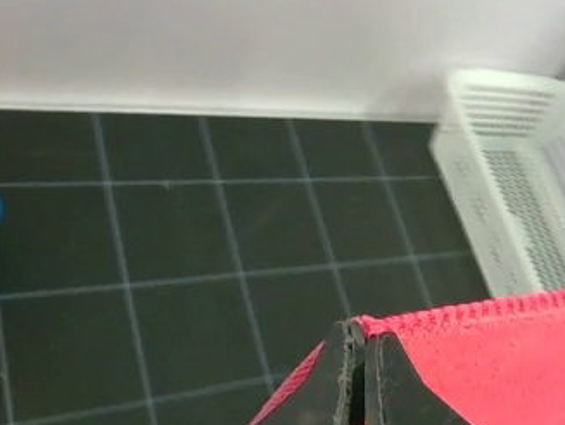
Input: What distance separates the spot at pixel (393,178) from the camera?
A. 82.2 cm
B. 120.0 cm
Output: A
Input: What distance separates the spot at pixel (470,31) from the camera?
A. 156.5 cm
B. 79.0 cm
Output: B
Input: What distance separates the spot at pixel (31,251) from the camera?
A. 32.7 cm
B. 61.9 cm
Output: B
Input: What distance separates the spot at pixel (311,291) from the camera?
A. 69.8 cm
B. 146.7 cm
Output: A
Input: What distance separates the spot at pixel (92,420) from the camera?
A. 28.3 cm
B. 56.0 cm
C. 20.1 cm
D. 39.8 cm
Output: B
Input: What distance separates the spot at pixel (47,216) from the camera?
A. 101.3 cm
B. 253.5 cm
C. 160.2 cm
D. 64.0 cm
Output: D
